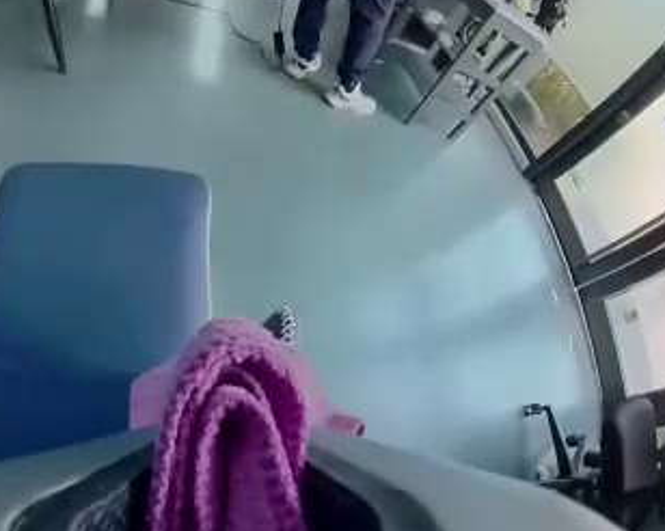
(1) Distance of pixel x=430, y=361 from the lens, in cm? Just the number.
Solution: 124.2
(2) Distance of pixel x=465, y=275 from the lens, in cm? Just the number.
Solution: 153.3
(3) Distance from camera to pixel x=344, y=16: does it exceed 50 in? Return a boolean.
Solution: True
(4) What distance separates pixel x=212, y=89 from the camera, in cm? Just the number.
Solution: 127.8
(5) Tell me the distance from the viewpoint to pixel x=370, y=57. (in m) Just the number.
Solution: 1.452
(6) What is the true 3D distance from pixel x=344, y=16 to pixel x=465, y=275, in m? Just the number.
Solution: 2.174
